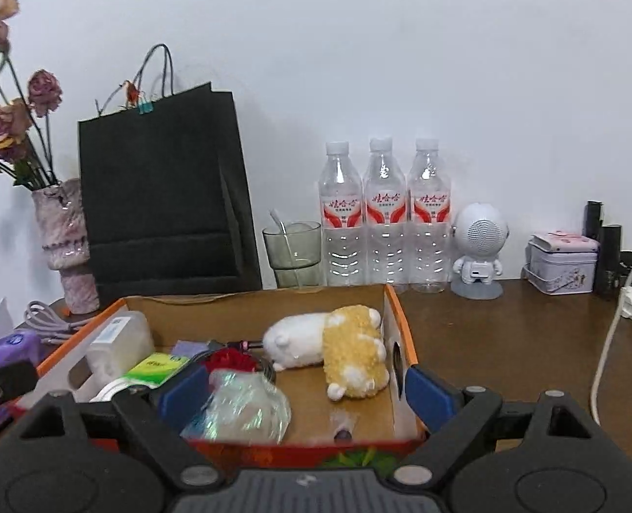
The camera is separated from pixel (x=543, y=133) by 18 inches.
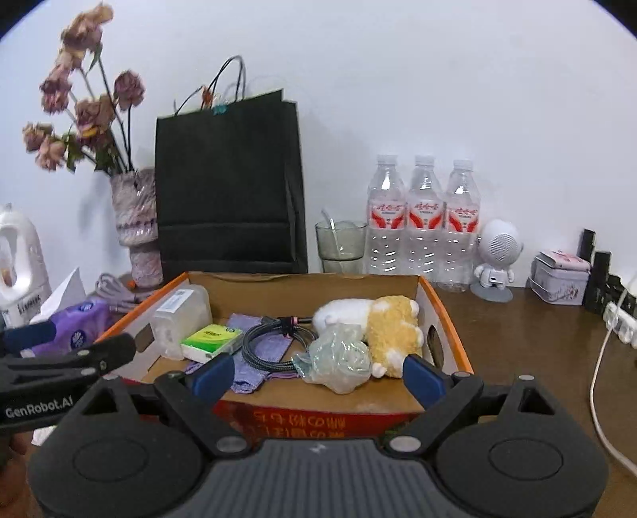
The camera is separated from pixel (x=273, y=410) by 7 inches.
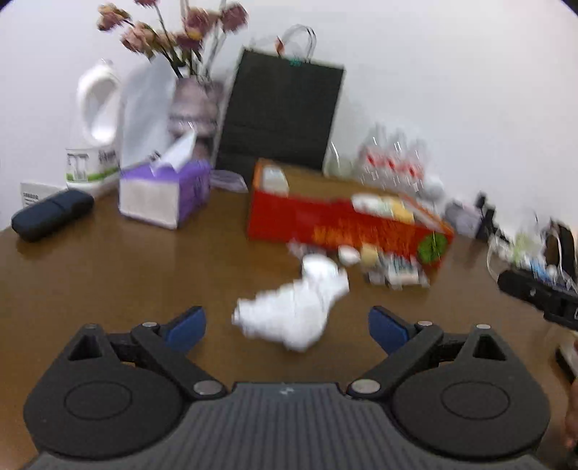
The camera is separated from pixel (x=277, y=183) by 17 inches.
